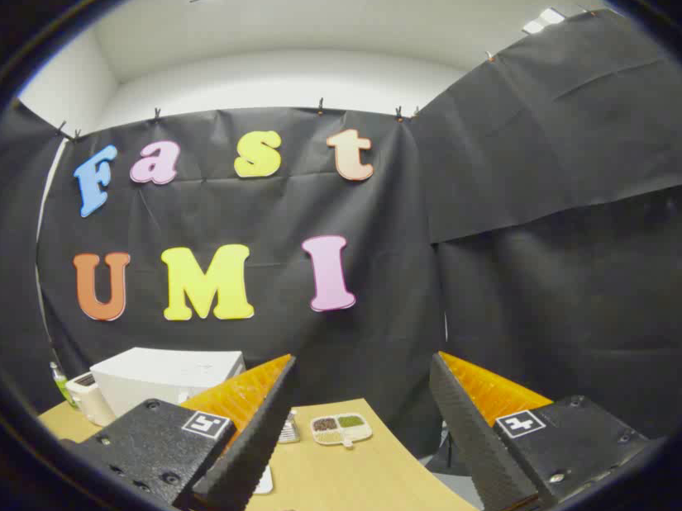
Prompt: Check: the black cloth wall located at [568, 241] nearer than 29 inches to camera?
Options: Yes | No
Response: Yes

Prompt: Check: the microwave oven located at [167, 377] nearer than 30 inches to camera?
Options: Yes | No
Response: Yes

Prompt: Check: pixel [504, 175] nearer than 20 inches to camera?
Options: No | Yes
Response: No

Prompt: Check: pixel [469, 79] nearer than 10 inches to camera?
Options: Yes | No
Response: No

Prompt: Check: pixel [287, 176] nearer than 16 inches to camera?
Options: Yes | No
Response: No

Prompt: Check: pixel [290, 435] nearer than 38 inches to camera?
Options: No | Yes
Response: Yes

